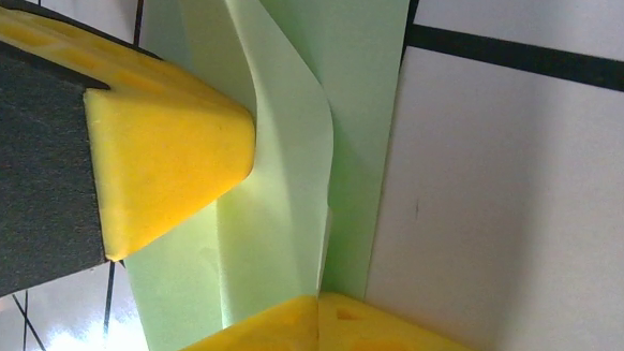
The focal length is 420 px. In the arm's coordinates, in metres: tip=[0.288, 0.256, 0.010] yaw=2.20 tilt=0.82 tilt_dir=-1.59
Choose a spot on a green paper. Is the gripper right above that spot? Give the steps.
Green paper: at (249, 253)
Going straight down, the gripper lands at: (324, 314)
Gap right in the picture ≈ -0.023 m
Gap up in the picture ≈ 0.011 m
Picture right, in the arm's axes = (cos(yaw), sin(yaw)) = (cos(2.20), sin(2.20)) = (-0.589, 0.808)
Picture up, in the arm's axes = (-sin(yaw), cos(yaw)) = (-0.808, -0.589)
Move = gap right * picture right + gap up * picture up = -0.023 * (-0.589, 0.808) + 0.011 * (-0.808, -0.589) = (0.005, -0.025) m
Target = tip + move = (0.288, 0.256) + (0.005, -0.025) = (0.293, 0.231) m
Distance to move = sqrt(0.005^2 + (-0.025)^2) = 0.025 m
Lined up (within 0.02 m)? 0.025 >= 0.02, so no
